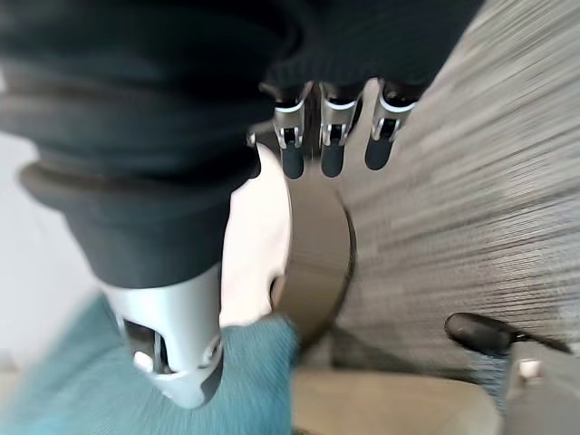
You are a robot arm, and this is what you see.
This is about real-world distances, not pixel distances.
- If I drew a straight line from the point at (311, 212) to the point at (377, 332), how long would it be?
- approx. 329 millimeters
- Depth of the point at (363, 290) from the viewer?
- approx. 729 millimeters
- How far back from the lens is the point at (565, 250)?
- approx. 477 millimeters
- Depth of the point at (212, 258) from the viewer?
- approx. 67 millimeters
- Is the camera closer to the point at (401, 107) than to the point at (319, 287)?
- yes
